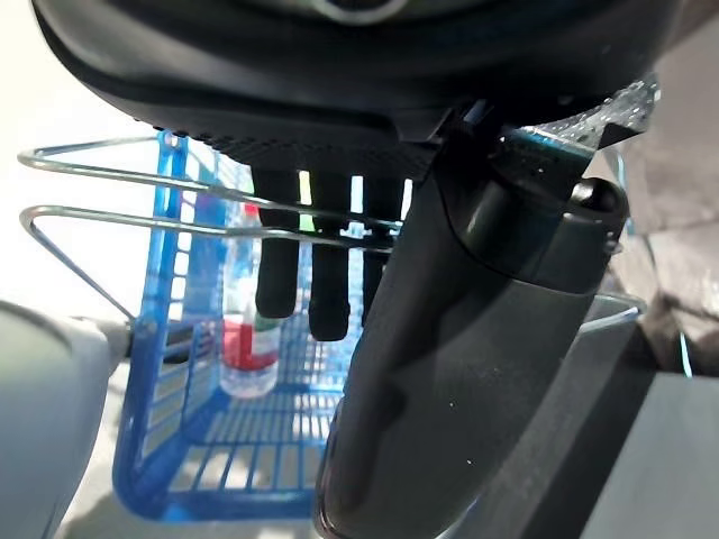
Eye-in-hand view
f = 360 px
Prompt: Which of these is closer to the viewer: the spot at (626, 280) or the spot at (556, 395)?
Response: the spot at (556, 395)

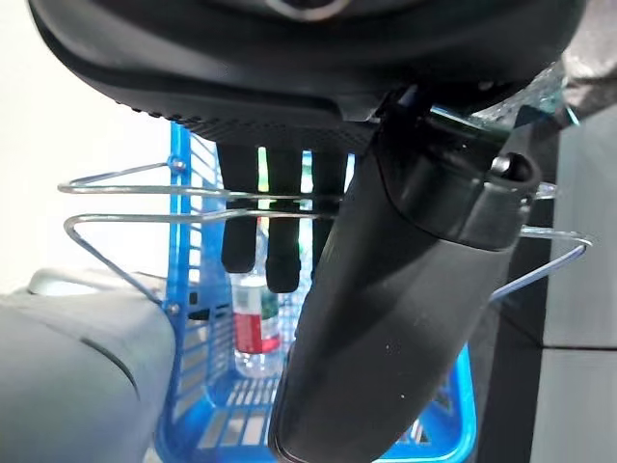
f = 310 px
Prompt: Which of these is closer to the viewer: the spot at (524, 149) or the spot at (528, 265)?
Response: the spot at (528, 265)

